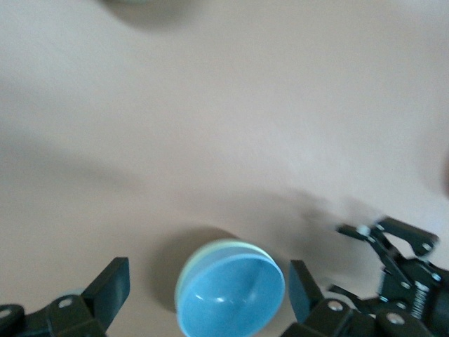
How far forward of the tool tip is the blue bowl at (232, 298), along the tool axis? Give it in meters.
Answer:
0.205 m
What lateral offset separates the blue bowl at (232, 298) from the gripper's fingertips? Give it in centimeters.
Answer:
right by 1.8 cm
